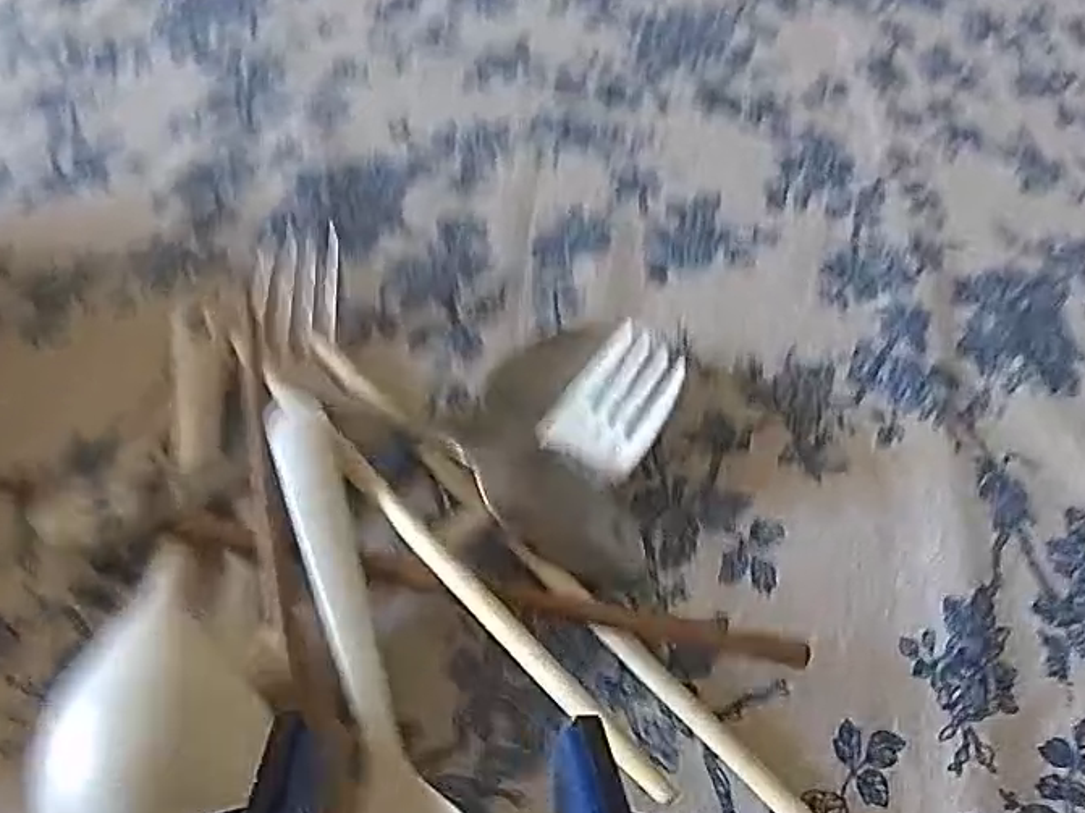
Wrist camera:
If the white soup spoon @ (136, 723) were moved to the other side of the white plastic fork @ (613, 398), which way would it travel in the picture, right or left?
right
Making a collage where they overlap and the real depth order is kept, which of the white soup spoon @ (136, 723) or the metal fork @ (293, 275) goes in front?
the white soup spoon
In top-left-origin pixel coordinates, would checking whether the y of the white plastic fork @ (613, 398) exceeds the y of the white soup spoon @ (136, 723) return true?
no
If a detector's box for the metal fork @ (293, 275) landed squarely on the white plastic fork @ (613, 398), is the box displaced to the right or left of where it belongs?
right
